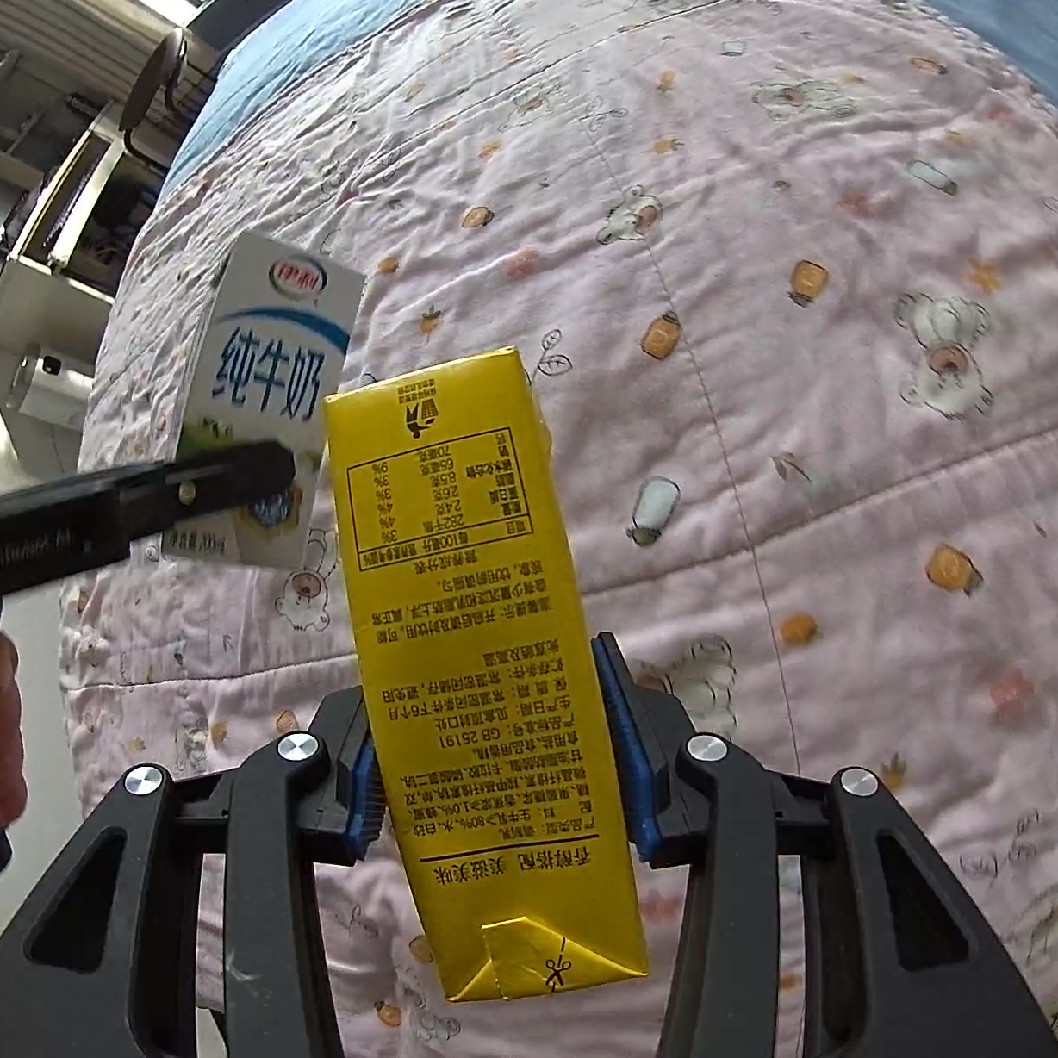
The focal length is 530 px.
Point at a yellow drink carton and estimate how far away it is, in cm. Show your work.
Location: (473, 653)
Opposite edges: (365, 703), (593, 658)
Apparent size = sqrt((593 - 365)**2 + (703 - 658)**2) = 232 px
Physical size ~ 3.7 cm
Distance = focal length * physical size / apparent size = 530 * 3.7 / 232 = 8.5 cm
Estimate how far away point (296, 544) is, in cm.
17.1
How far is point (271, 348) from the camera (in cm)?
15.7
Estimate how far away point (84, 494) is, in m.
0.092
